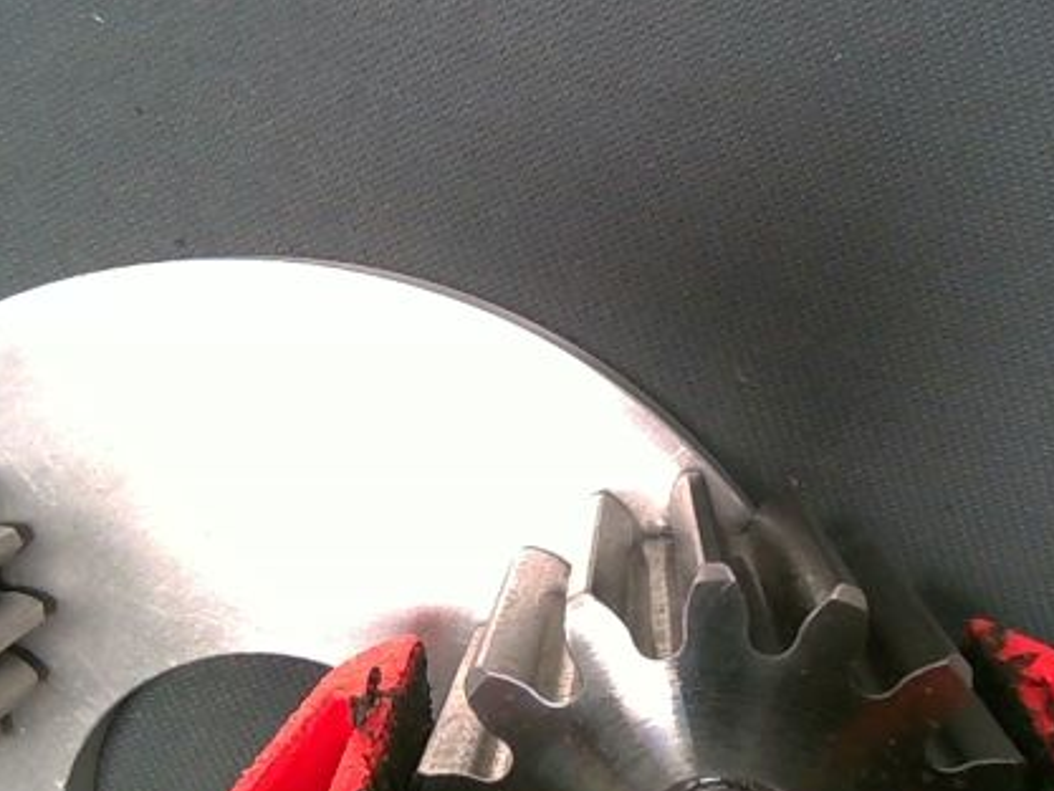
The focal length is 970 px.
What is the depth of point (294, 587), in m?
0.106
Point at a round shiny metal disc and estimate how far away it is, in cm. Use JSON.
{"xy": [254, 456], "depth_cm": 10.3}
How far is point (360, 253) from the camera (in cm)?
10.4
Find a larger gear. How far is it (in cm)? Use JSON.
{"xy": [703, 779], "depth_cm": 7.6}
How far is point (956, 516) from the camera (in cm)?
10.9
